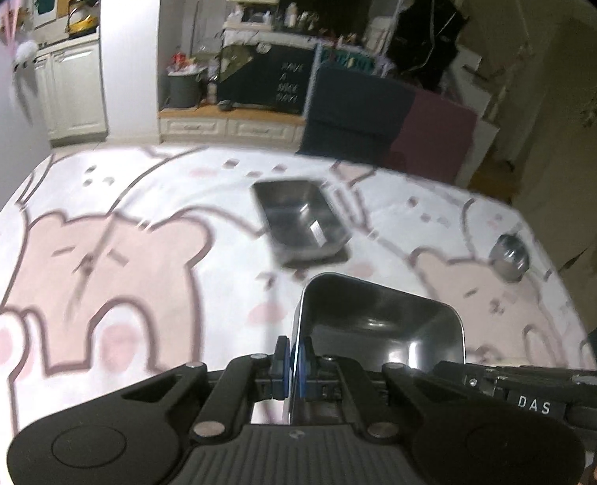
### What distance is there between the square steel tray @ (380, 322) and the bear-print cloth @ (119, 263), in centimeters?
Roughly 31.6 centimeters in a straight line.

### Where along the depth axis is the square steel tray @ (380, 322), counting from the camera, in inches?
Roughly 7.6 inches.

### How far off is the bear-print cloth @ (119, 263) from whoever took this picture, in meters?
It's about 0.327 meters away.

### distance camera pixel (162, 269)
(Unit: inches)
I'd say 13.2 inches.

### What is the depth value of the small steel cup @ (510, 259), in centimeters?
The camera is 42.5 centimeters from the small steel cup @ (510, 259).

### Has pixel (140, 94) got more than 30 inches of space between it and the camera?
yes

